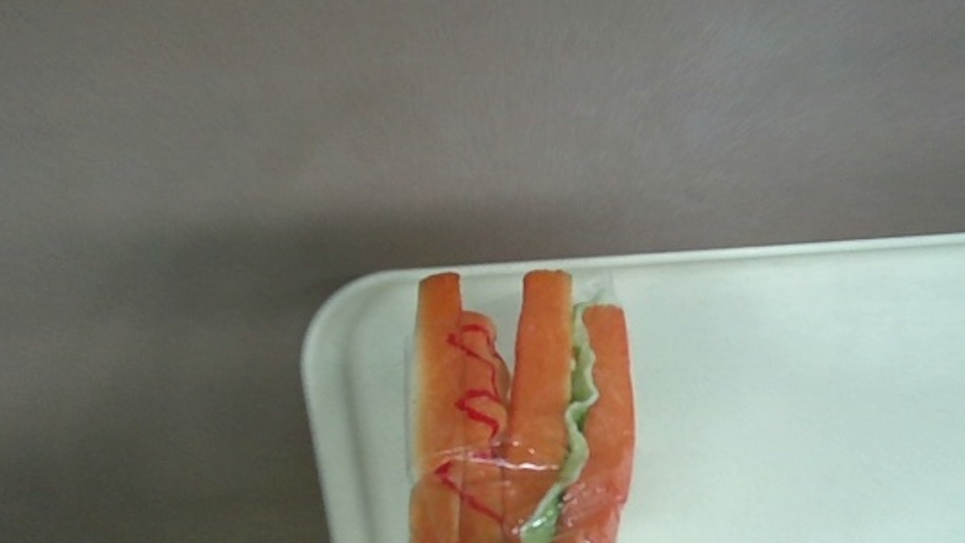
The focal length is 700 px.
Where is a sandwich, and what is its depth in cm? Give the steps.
Location: (517, 517)
Edges: (411, 526), (617, 526)
Size in pixels = 617 − 411 = 206 px
Real size ≈ 3.7 cm
Distance from the camera = focal length × real size / size in pixels = 700 × 3.7 / 206 = 12.6 cm
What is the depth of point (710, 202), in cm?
24.1
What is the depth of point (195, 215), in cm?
23.3
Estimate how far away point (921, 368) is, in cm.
26.1
